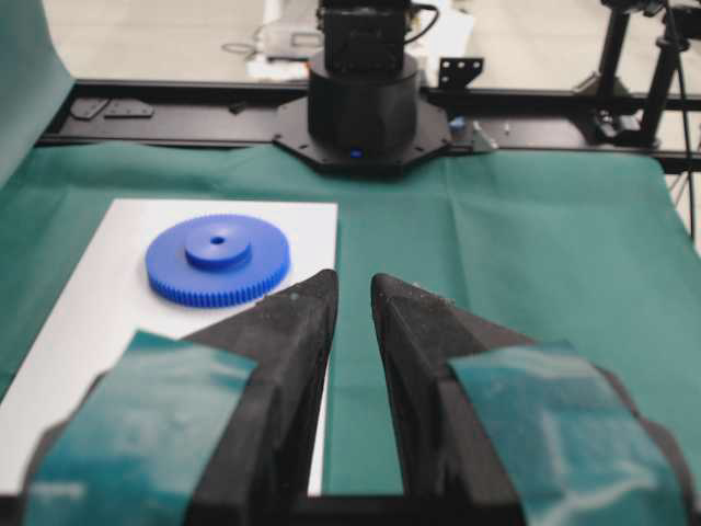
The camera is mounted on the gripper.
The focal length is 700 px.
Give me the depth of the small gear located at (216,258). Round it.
0.57 m
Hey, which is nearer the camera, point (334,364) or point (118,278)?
point (334,364)
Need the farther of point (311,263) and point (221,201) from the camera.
point (221,201)
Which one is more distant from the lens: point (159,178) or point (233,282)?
point (159,178)
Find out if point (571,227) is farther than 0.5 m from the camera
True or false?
true
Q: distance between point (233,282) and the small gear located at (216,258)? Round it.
0.03 m
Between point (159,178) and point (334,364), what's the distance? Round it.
0.35 m
